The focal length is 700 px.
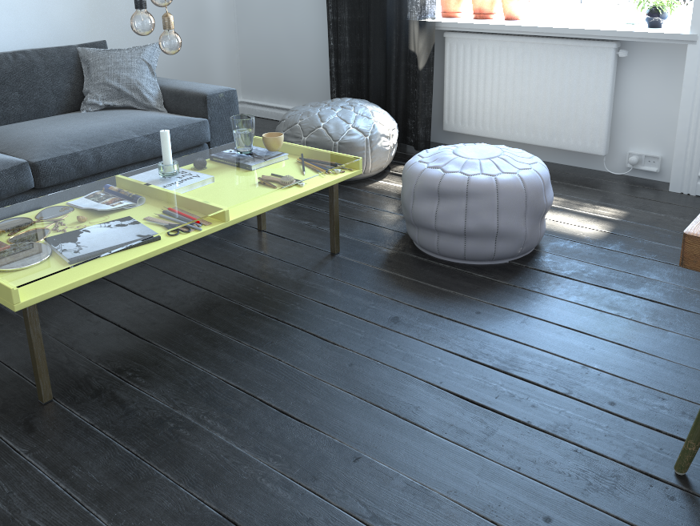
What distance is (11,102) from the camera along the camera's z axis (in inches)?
137

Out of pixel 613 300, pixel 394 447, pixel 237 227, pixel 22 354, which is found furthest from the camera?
pixel 237 227

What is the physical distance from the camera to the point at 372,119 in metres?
3.67

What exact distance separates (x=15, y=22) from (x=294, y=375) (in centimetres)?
293

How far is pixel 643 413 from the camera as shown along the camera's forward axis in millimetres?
1910

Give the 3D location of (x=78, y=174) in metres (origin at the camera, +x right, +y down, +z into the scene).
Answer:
(-1.19, -0.39, 3.07)

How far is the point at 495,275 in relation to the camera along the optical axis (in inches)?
105

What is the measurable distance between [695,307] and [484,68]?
2006 millimetres

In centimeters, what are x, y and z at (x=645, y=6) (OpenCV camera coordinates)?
(160, -139, 370)

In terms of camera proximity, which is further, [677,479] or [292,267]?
[292,267]

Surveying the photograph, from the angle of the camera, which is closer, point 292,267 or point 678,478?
point 678,478

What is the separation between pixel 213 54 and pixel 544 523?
4173 millimetres

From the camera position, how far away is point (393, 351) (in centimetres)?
221

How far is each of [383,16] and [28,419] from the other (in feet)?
9.94

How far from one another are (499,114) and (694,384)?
2282mm

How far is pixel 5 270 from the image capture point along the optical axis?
10246 millimetres

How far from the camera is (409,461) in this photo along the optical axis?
176 centimetres

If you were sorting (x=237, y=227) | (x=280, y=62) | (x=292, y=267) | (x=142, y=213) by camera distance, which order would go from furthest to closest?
(x=142, y=213) → (x=280, y=62) → (x=237, y=227) → (x=292, y=267)

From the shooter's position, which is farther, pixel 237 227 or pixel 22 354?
pixel 237 227

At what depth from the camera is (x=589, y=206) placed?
331 cm

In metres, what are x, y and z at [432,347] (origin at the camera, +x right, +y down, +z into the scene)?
(0.25, 0.26, 2.22)

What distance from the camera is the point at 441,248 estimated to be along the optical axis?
9.04 feet

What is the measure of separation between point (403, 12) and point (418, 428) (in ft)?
9.22
